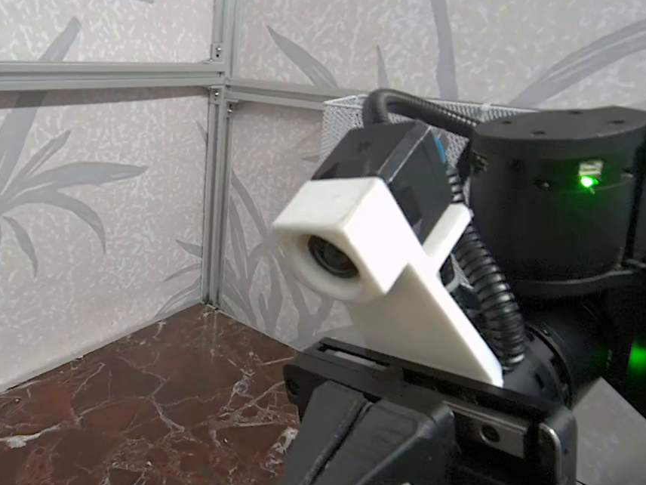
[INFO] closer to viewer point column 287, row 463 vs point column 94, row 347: point column 287, row 463
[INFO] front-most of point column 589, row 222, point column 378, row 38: point column 589, row 222
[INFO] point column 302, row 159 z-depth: 86cm
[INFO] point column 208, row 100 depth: 89cm
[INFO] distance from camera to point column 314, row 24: 81cm
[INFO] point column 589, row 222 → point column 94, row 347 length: 71cm
